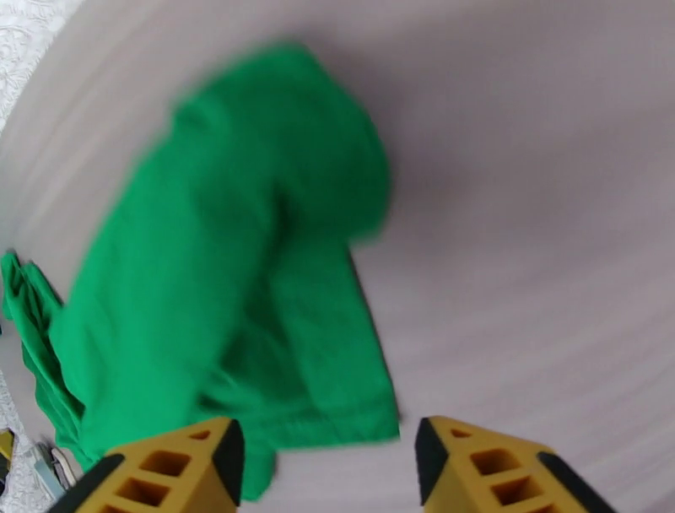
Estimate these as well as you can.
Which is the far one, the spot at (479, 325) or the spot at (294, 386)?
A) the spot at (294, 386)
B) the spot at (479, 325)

A) the spot at (294, 386)

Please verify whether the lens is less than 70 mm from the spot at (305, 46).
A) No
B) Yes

A) No

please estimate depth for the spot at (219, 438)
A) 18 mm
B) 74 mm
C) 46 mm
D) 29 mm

B) 74 mm

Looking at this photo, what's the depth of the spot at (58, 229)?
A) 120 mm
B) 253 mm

B) 253 mm

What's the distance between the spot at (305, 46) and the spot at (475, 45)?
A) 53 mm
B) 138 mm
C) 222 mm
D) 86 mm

D) 86 mm

